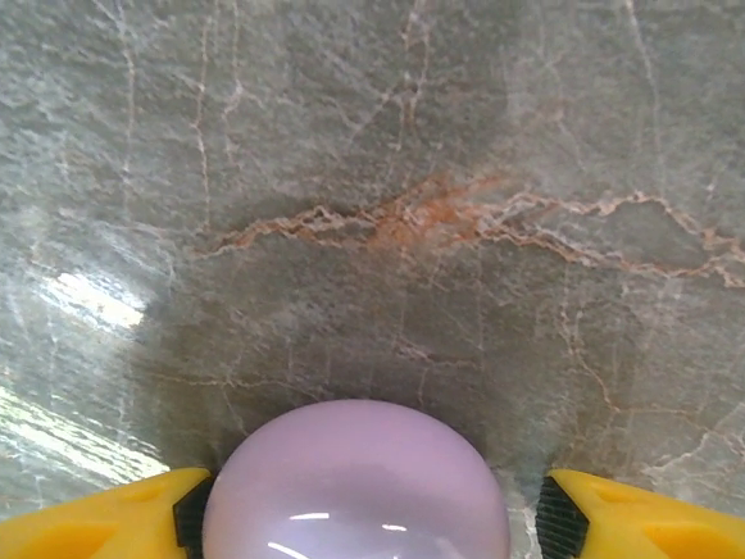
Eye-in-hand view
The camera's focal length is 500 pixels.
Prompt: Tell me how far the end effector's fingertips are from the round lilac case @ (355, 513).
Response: 0.023 meters

